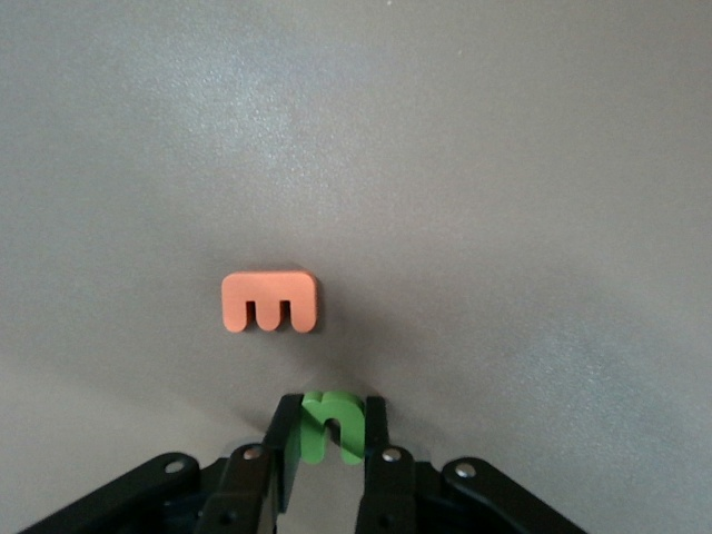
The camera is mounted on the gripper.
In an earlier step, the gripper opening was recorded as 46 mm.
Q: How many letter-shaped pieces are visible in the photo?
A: There are two letter-shaped pieces visible.
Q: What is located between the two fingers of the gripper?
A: A letter-shaped piece resembling an n
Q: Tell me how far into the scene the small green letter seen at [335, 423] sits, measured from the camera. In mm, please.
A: Relative to the camera, the small green letter seen at [335, 423] sits at a depth of 157 mm.
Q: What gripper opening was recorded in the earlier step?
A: The recorded gripper opening was 46 mm.
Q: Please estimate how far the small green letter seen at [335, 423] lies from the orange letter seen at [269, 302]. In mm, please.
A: In the real scene, the small green letter seen at [335, 423] and the orange letter seen at [269, 302] are separated by 51 mm, point to point.
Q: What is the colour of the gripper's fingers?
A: Black
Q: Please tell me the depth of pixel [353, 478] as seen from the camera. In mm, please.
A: The distance from the camera to pixel [353, 478] is 160 mm.
